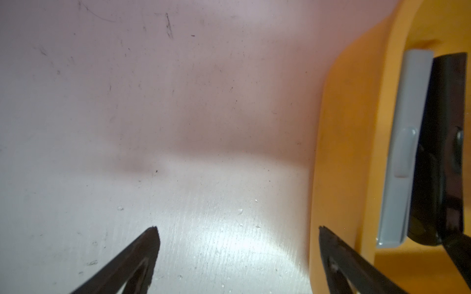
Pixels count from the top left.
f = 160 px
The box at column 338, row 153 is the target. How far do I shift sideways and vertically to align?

right 6.5 cm, up 3.7 cm

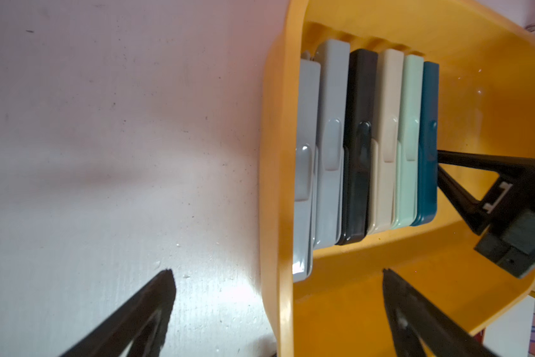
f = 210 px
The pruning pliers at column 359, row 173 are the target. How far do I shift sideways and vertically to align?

right 6.4 cm, up 0.7 cm

